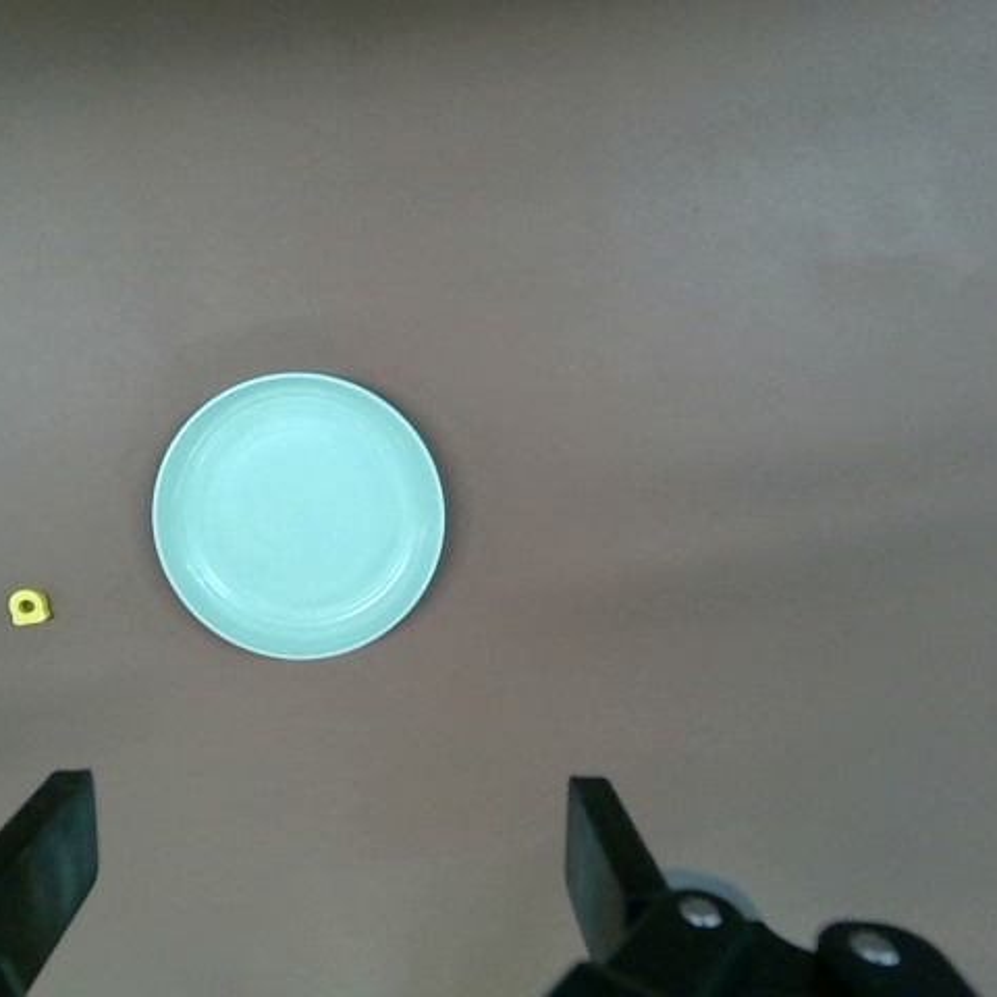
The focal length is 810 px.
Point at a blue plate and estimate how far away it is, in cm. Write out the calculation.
Pixel: (300, 509)
Edges: (152, 517), (443, 517)
Apparent size = 443 - 152 = 291 px
Physical size ~ 19.8 cm
Distance from the camera = focal length * physical size / apparent size = 810 * 19.8 / 291 = 55.1 cm
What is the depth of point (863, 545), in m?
0.582
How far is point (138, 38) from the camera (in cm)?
51.7
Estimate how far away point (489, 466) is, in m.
0.568
